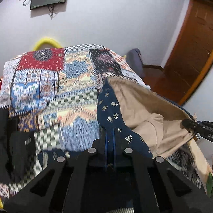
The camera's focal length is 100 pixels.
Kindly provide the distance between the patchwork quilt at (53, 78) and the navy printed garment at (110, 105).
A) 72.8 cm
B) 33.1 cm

B

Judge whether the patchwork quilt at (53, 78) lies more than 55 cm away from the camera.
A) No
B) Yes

A

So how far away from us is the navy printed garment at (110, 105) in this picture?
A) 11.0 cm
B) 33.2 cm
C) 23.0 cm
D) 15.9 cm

D

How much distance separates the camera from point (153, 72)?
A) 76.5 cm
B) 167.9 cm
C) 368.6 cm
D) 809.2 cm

B

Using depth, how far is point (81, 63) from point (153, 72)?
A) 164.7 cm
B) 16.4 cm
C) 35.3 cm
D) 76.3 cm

A

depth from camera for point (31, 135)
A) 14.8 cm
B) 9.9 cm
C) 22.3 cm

C

